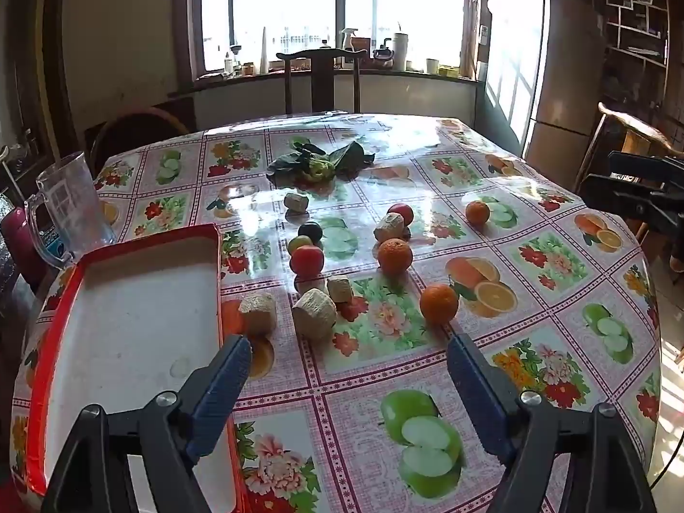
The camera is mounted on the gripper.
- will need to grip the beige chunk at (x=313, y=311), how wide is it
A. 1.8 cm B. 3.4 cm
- B. 3.4 cm
